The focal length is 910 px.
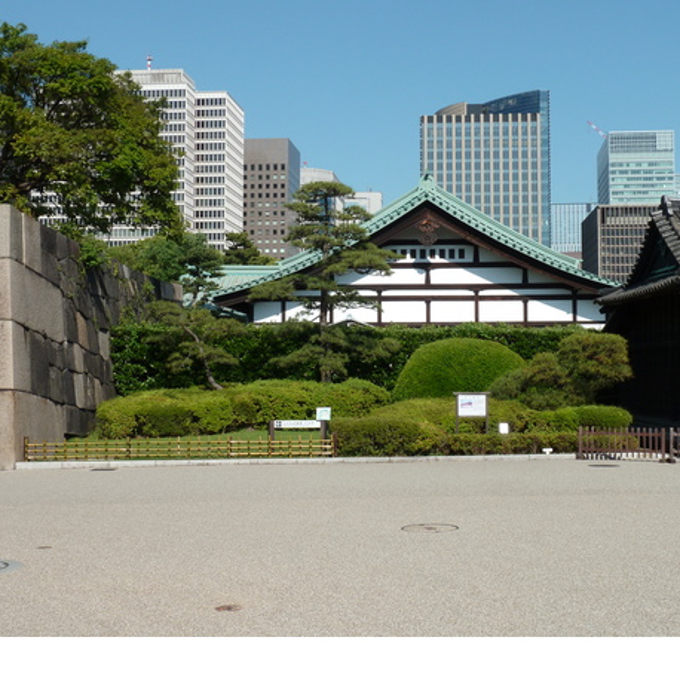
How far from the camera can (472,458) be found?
2244cm

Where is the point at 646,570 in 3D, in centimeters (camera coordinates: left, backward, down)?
(-313, -928, 235)

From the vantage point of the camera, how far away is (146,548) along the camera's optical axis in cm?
1109

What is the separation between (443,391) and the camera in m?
28.5

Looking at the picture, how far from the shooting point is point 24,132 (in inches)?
1042

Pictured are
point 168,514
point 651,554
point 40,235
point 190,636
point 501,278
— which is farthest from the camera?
point 501,278

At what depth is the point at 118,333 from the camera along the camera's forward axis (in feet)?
100.0

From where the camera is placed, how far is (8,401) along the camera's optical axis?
72.6ft

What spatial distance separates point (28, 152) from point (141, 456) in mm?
9771

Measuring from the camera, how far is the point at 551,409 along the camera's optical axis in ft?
84.8

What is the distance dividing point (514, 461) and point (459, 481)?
15.9 feet

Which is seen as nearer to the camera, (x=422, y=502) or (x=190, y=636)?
(x=190, y=636)

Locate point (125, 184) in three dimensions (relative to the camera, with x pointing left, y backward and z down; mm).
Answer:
(6757, -28871, -4895)

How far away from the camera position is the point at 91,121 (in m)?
29.4

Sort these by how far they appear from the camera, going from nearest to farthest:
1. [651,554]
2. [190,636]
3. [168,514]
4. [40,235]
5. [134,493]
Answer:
1. [190,636]
2. [651,554]
3. [168,514]
4. [134,493]
5. [40,235]

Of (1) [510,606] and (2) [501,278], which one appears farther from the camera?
(2) [501,278]

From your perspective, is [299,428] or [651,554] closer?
[651,554]

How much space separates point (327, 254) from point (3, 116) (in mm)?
10710

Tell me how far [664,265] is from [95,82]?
18.2 metres

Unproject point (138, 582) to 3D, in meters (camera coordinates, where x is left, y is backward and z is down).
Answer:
(1.97, -9.16, 2.38)

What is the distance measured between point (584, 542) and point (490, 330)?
20608 millimetres

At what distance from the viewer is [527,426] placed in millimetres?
24455

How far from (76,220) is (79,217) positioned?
381mm
